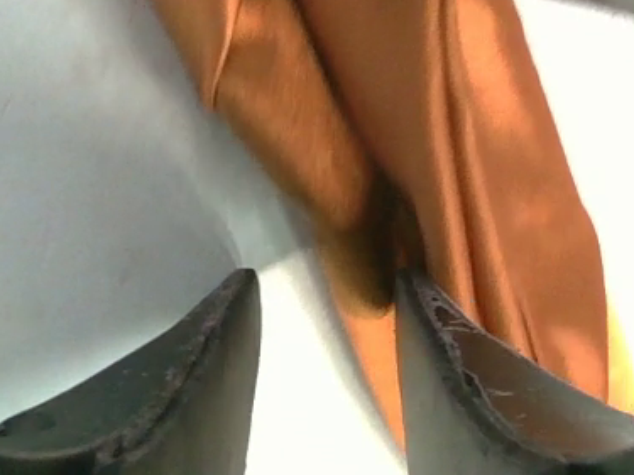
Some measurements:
distance from camera to the napkin at (450,110) ... 6 in
camera-to-pixel (46,100) distance ... 5 in
pixel (409,242) compared to pixel (276,134), nearer ... pixel (276,134)
